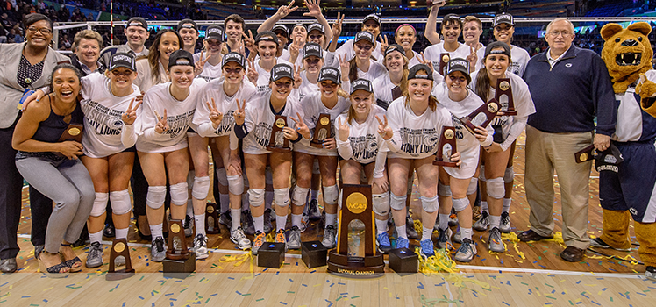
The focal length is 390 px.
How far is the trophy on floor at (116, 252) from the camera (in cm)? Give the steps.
Edge pixels: (119, 239), (119, 279)
Real span ≈ 30.6 cm
Apparent span = 279 − 239 = 40 px
Distance from the camera = focal length × real span ÷ apparent span = 390 × 30.6 ÷ 40 = 298.4 cm
